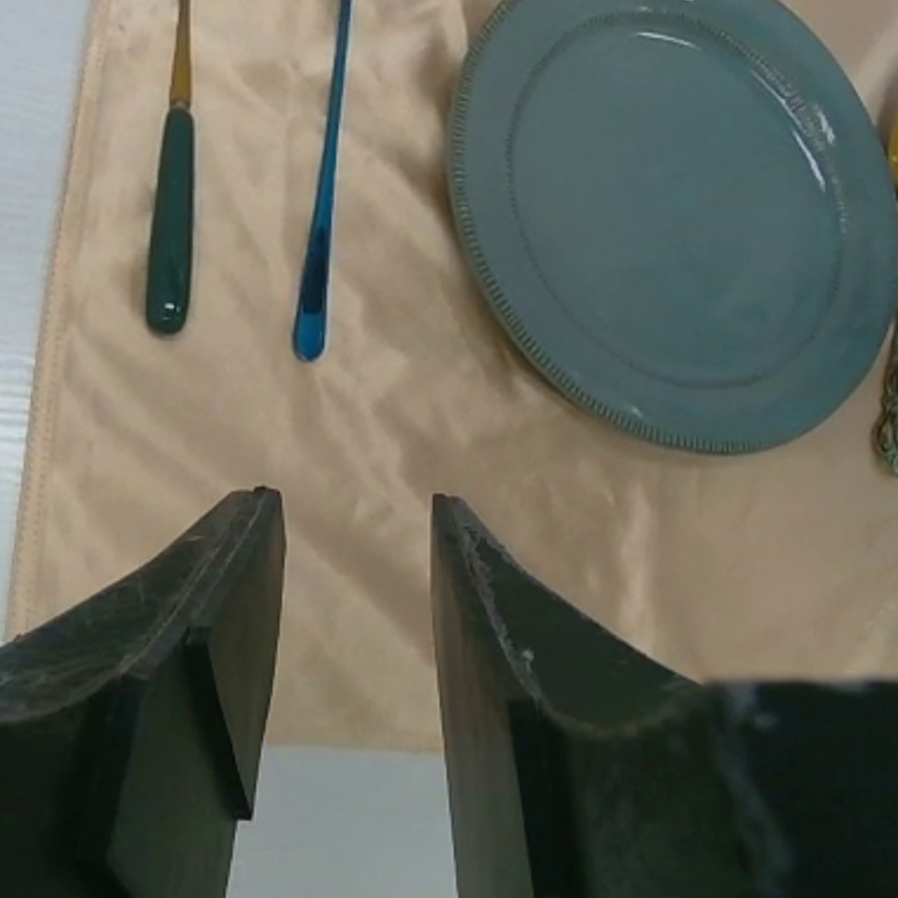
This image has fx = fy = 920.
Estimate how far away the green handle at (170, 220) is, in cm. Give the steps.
Actual size ≈ 8.2 cm
Edge pixels: (166, 333), (175, 107)
Apparent size = √((175 - 166)² + (333 - 107)²) = 226 px
Depth = focal length · actual size / apparent size = 920 · 8.2 / 226 = 33.4 cm
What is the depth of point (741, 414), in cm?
37.2
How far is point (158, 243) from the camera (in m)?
0.31
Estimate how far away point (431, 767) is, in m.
0.33
